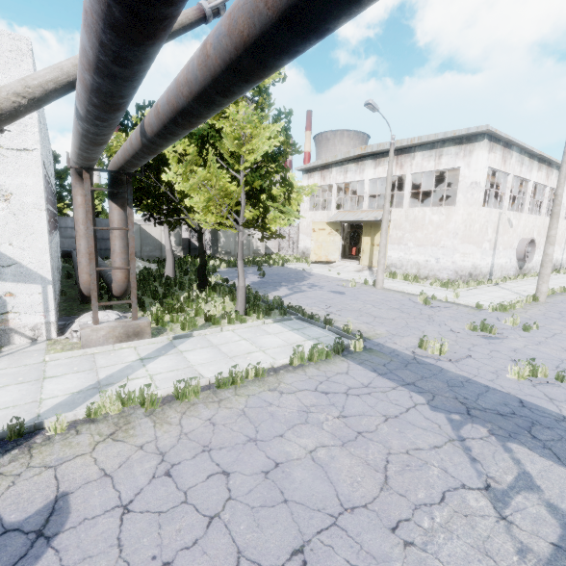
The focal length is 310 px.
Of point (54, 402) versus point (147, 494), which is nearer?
point (147, 494)

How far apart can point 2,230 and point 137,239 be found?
63.3ft

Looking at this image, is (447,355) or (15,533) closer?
(15,533)

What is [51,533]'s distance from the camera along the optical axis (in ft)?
11.4

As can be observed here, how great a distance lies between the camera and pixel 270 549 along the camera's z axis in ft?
11.2

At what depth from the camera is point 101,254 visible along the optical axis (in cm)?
2844

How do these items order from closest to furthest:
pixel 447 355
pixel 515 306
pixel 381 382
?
pixel 381 382 < pixel 447 355 < pixel 515 306

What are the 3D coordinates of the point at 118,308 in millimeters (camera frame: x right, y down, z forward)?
(-6678, 1038, 12541)

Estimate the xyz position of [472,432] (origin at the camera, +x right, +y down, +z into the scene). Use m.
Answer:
(3.39, 2.68, 5.55)

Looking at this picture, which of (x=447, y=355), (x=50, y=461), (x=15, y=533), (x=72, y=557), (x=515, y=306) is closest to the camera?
(x=72, y=557)

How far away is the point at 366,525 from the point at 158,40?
534cm

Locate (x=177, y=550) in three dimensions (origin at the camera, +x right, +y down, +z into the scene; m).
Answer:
(-1.14, 2.89, 3.36)

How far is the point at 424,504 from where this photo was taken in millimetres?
4039

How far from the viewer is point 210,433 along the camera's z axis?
5247 mm

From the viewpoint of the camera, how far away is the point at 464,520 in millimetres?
3846

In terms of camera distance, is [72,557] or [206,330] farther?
[206,330]

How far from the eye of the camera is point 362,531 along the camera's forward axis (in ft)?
12.0

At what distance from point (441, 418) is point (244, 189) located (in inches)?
402

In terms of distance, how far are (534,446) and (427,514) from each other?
2.80m

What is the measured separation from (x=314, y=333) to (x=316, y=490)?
21.0 ft

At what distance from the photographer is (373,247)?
2708cm

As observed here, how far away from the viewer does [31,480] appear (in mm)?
4169

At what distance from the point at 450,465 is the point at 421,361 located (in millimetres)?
4035
